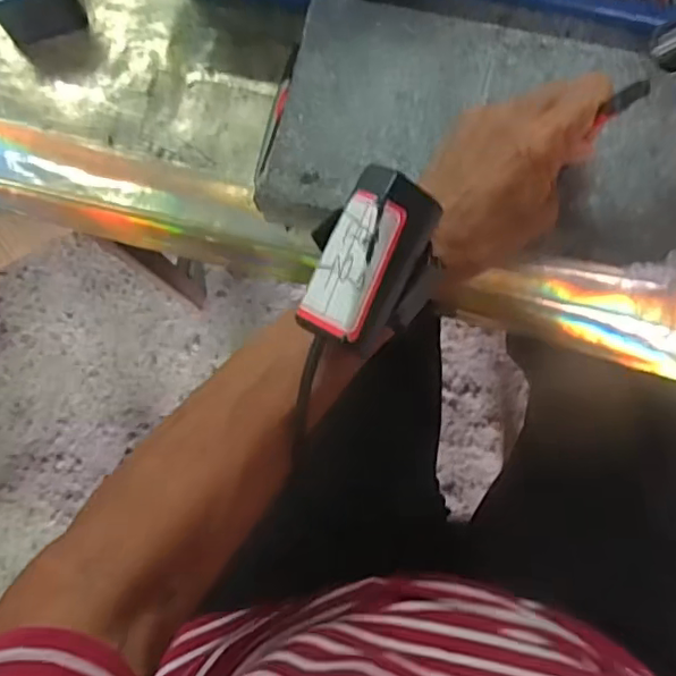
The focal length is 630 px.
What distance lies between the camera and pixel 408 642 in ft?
0.980

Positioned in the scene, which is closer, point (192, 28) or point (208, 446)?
point (208, 446)

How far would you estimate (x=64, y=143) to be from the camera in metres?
0.407

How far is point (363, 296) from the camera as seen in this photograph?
239 millimetres

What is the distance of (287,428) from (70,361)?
0.743 meters

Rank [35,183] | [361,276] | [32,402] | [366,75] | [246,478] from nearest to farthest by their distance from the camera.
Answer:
[361,276]
[246,478]
[366,75]
[35,183]
[32,402]

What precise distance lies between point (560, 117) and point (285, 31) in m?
0.228

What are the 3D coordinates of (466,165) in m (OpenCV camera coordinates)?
(0.058, -0.079, 0.281)

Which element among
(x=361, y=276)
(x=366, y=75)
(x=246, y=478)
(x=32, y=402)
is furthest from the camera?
(x=32, y=402)

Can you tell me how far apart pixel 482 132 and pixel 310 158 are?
4.45 inches

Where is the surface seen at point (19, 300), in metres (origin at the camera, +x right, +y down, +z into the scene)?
(-0.465, -0.057, 0.919)

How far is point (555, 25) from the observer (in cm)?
36.8

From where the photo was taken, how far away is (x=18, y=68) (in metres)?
0.412

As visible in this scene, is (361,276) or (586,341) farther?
(586,341)

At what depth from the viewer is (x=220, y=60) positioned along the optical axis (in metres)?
0.420

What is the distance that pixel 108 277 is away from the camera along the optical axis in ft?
3.029

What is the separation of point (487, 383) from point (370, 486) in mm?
477

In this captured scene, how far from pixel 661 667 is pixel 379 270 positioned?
1.047 feet

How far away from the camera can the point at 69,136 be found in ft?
1.334

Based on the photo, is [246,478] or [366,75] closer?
[246,478]

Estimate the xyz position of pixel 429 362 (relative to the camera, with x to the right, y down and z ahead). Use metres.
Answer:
(0.073, 0.018, 0.509)

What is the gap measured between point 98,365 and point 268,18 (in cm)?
64.0

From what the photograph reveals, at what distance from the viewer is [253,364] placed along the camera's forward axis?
275mm
